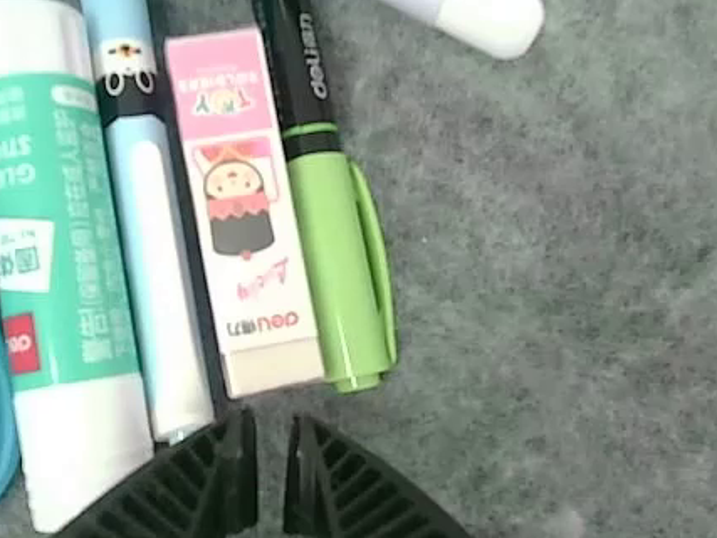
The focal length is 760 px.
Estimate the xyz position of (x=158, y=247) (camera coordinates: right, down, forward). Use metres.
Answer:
(-0.032, -0.003, 0.121)

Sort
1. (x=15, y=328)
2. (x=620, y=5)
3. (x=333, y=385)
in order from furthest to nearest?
(x=620, y=5) > (x=333, y=385) > (x=15, y=328)

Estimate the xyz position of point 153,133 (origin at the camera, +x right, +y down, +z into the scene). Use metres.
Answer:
(-0.034, -0.022, 0.125)

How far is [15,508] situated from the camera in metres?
0.123

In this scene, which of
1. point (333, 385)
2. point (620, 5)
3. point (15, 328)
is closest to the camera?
point (15, 328)

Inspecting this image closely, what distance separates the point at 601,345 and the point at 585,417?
0.046ft

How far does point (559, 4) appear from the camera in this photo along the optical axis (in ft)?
0.503

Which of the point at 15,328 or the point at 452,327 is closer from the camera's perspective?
the point at 15,328

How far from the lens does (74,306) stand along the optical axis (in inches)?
4.38

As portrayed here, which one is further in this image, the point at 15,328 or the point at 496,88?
the point at 496,88

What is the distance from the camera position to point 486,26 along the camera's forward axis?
13.2 centimetres

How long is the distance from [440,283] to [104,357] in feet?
0.203

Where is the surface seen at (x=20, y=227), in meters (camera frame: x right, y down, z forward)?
(-0.050, -0.006, 0.111)

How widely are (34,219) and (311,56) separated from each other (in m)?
0.054

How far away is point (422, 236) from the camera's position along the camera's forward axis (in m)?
0.142

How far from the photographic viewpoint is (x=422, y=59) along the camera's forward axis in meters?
0.147

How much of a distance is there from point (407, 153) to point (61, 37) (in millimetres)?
62

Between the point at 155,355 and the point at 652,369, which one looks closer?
the point at 155,355

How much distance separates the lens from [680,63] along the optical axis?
156 millimetres

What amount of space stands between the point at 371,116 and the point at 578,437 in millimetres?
71

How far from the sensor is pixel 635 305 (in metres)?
0.148

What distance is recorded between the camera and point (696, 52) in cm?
15.7

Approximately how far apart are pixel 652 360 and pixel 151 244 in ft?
0.312
